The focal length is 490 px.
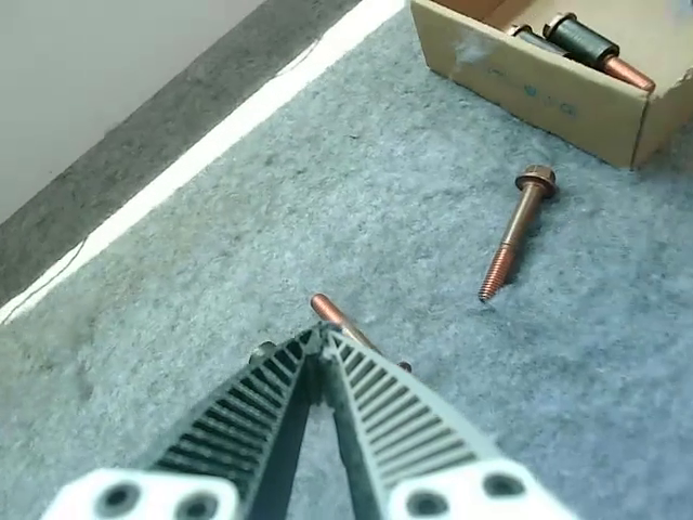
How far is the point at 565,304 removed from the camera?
0.22 metres

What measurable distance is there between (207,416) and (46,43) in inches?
15.85

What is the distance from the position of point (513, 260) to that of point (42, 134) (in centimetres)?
39.5

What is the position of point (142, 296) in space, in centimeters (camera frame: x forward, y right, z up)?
(32.4, -13.6, -2.4)

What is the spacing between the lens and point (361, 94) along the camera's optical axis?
0.34m

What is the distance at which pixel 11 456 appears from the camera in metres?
0.30

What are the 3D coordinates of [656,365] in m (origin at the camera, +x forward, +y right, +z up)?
(0.199, 0.126, -0.043)

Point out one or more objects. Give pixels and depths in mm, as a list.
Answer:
- carpet (432, 161): 289 mm

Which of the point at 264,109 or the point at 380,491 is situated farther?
the point at 264,109

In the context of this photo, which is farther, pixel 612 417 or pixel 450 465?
pixel 612 417

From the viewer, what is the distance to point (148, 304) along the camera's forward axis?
0.32 metres

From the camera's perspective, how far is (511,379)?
0.22m

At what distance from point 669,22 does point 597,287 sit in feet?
0.56

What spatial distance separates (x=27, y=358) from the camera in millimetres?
336

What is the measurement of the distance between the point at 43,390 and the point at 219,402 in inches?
11.11

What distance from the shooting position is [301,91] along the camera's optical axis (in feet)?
1.21

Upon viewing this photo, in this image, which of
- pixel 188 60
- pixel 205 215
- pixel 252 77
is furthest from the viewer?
pixel 188 60

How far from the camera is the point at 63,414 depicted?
0.986 feet
